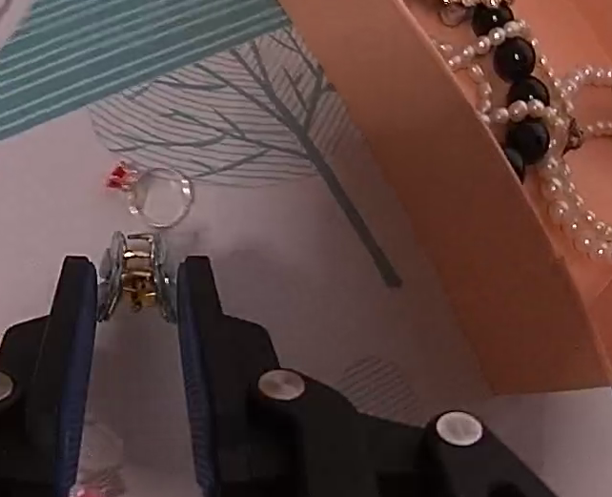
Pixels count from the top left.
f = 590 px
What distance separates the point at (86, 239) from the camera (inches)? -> 5.7 inches
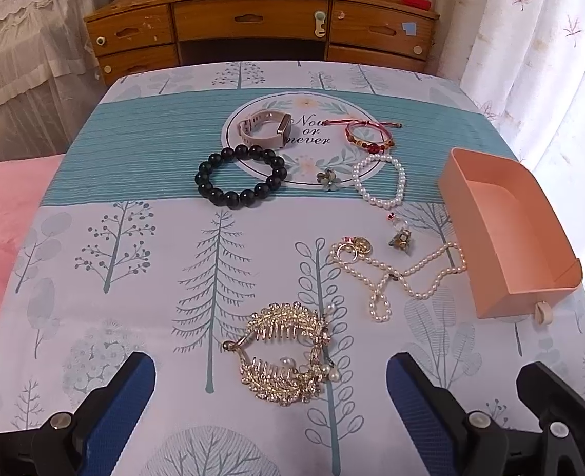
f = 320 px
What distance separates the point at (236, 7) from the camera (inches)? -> 31.1 inches
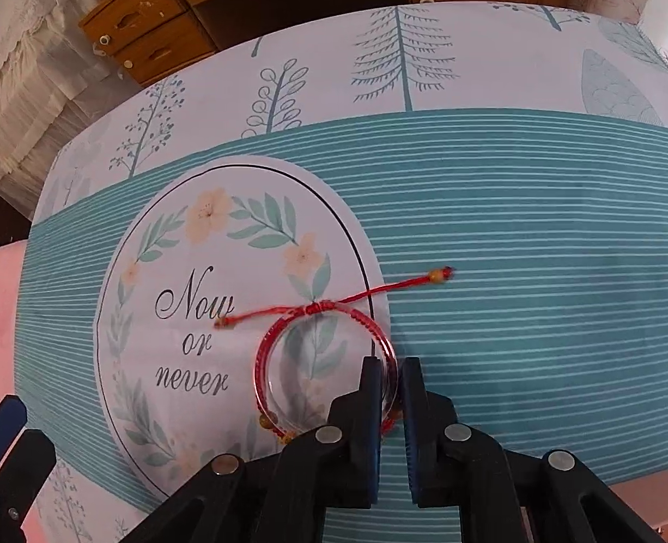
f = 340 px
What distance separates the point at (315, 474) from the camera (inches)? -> 2.5 inches
